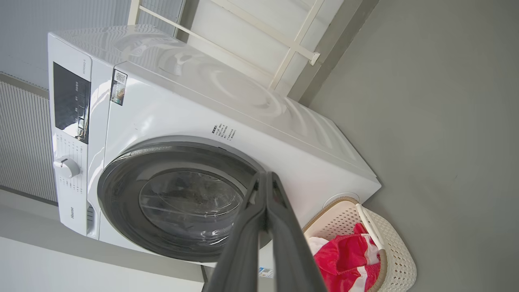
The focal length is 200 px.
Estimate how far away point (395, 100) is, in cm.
62.2
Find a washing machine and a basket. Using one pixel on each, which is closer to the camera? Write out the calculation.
Washing machine: at (170, 127), depth ≈ 42.0 cm
Basket: at (332, 223), depth ≈ 55.3 cm
Compare the depths: 42.0 < 55.3
Closer to the camera: washing machine
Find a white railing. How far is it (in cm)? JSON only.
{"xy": [294, 46], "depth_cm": 111.4}
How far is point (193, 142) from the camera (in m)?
0.410
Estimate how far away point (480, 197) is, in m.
0.346
